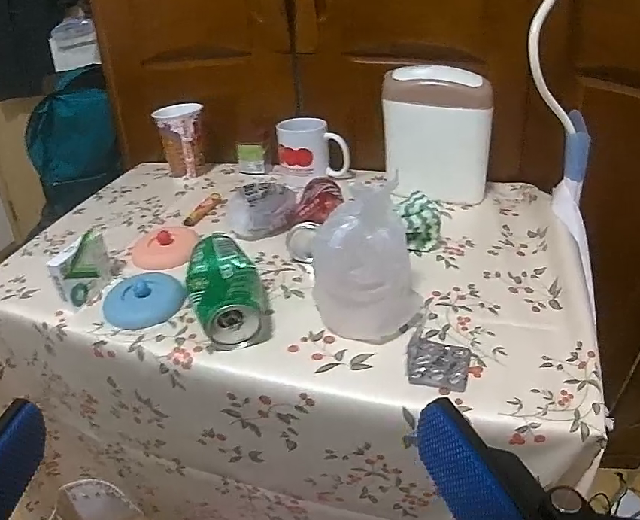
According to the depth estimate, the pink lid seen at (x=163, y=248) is 23 inches from the camera.
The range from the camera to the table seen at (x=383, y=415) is 15 inches.
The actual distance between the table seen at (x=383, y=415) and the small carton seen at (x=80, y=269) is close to 15 inches.
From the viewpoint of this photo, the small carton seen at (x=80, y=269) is 19 inches away.
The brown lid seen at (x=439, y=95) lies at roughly 24 inches from the camera.
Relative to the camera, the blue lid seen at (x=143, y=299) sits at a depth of 19 inches.
